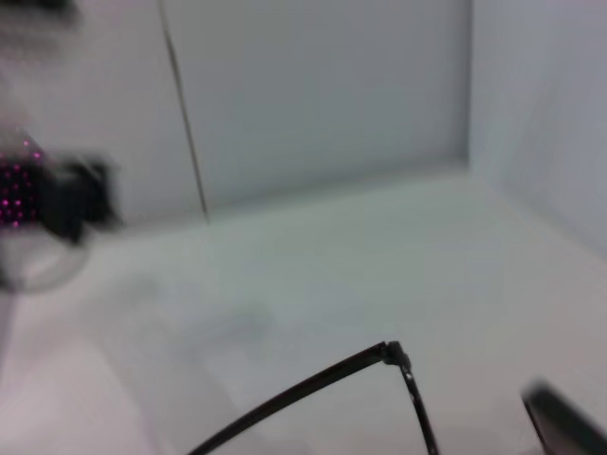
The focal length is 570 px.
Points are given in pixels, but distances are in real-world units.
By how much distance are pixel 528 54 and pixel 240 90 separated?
0.338 metres

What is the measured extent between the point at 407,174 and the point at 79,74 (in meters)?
0.456

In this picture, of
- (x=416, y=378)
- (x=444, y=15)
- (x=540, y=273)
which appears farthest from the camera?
(x=444, y=15)

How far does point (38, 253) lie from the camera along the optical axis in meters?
0.720

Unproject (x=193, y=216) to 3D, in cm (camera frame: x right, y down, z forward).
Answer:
(-16.0, -1.8, 79.0)

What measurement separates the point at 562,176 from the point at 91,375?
522 millimetres

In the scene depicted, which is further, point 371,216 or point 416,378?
point 371,216

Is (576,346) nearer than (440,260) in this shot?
Yes

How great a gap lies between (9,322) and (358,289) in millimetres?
359

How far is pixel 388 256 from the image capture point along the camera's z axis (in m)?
0.665

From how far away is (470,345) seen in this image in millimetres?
519

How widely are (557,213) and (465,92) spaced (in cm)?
22.5

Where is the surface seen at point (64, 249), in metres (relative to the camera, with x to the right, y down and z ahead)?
(-0.306, 0.026, 0.723)

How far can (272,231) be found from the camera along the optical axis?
737mm

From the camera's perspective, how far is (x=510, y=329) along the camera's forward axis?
1.756 ft

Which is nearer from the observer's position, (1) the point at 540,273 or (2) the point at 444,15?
(1) the point at 540,273

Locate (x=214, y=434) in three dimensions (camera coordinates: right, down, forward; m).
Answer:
(-0.073, 0.157, 0.441)

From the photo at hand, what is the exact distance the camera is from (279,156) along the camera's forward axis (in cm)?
77.1

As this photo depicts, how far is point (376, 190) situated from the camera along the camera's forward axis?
833mm

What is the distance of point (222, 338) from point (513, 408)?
0.261 m

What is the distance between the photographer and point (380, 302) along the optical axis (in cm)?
58.3

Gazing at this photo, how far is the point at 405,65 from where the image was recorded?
2.462 ft

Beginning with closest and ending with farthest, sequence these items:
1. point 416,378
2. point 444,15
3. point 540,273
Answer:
point 416,378, point 540,273, point 444,15
